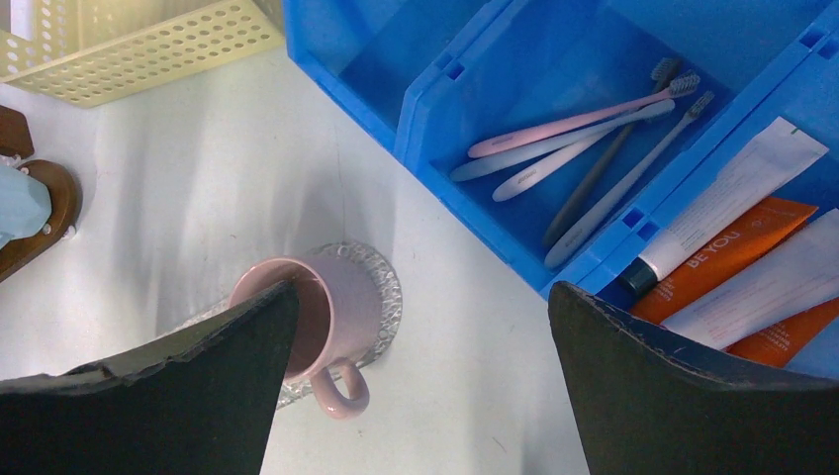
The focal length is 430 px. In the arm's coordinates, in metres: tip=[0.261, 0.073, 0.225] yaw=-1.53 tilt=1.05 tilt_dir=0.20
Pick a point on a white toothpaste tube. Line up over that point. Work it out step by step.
White toothpaste tube: at (782, 150)
Spot straight below the gripper: (491, 295)
Offset right in the image ~ 0.214 m
Offset up in the image ~ 0.104 m
Image right, in the arm's axes = (cos(yaw), sin(yaw)) = (cos(-1.53), sin(-1.53)) = (0.041, -0.999)
Image up, in the arm's axes = (-sin(yaw), cos(yaw)) = (0.999, 0.041)
Move = offset right * image right + offset up * image up = 0.214 * (0.041, -0.999) + 0.104 * (0.999, 0.041) = (0.113, -0.210) m
Target = tip + move = (0.261, 0.073) + (0.113, -0.210) = (0.374, -0.137) m
Length of the move = sqrt(0.113**2 + (-0.210)**2) = 0.238 m
Already lined up (within 0.02 m)? 0.238 >= 0.02, so no
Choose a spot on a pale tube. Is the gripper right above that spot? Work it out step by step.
Pale tube: at (788, 282)
Spot straight below the gripper: (491, 295)
Offset right in the image ~ 0.192 m
Offset up in the image ~ 0.007 m
Image right, in the arm's axes = (cos(yaw), sin(yaw)) = (cos(-1.53), sin(-1.53)) = (0.041, -0.999)
Image up, in the arm's axes = (-sin(yaw), cos(yaw)) = (0.999, 0.041)
Move = offset right * image right + offset up * image up = 0.192 * (0.041, -0.999) + 0.007 * (0.999, 0.041) = (0.015, -0.192) m
Target = tip + move = (0.261, 0.073) + (0.015, -0.192) = (0.276, -0.119) m
Length of the move = sqrt(0.015**2 + (-0.192)**2) = 0.193 m
Lined up (within 0.02 m)? 0.193 >= 0.02, so no
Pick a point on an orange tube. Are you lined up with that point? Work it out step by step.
Orange tube: at (773, 220)
Spot straight below the gripper: (491, 295)
Offset right in the image ~ 0.198 m
Offset up in the image ~ 0.051 m
Image right, in the arm's axes = (cos(yaw), sin(yaw)) = (cos(-1.53), sin(-1.53)) = (0.041, -0.999)
Image up, in the arm's axes = (-sin(yaw), cos(yaw)) = (0.999, 0.041)
Move = offset right * image right + offset up * image up = 0.198 * (0.041, -0.999) + 0.051 * (0.999, 0.041) = (0.059, -0.196) m
Target = tip + move = (0.261, 0.073) + (0.059, -0.196) = (0.320, -0.123) m
Length of the move = sqrt(0.059**2 + (-0.196)**2) = 0.205 m
Lined up (within 0.02 m)? 0.205 >= 0.02, so no
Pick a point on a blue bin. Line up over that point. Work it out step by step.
Blue bin: at (446, 73)
Spot straight below the gripper: (491, 295)
Offset right in the image ~ -0.012 m
Offset up in the image ~ 0.140 m
Image right, in the arm's axes = (cos(yaw), sin(yaw)) = (cos(-1.53), sin(-1.53)) = (0.041, -0.999)
Image up, in the arm's axes = (-sin(yaw), cos(yaw)) = (0.999, 0.041)
Move = offset right * image right + offset up * image up = -0.012 * (0.041, -0.999) + 0.140 * (0.999, 0.041) = (0.139, 0.018) m
Target = tip + move = (0.261, 0.073) + (0.139, 0.018) = (0.400, 0.091) m
Length of the move = sqrt(0.139**2 + 0.018**2) = 0.140 m
Already lined up (within 0.02 m)? 0.140 >= 0.02, so no
